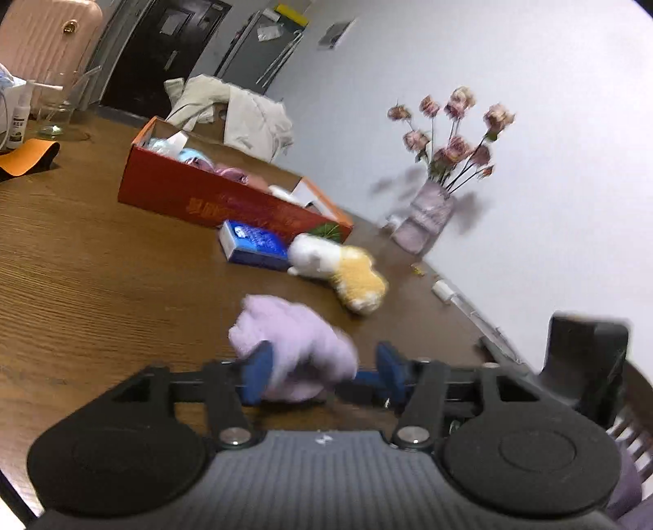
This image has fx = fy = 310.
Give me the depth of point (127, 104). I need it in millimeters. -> 3281
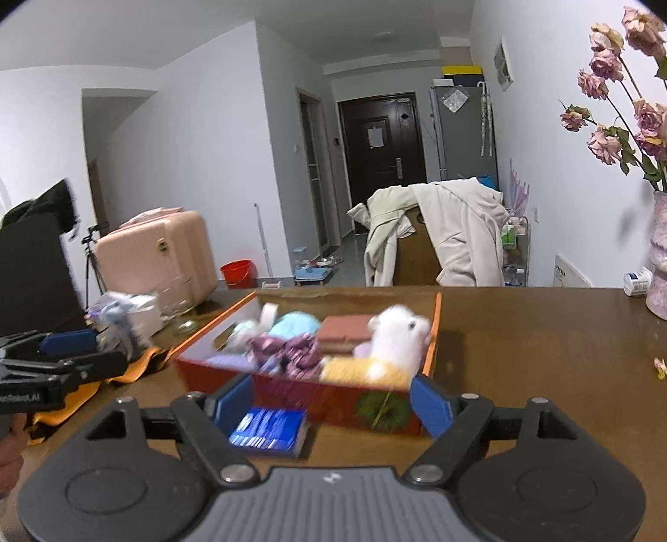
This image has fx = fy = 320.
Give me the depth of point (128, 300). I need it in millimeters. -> 601
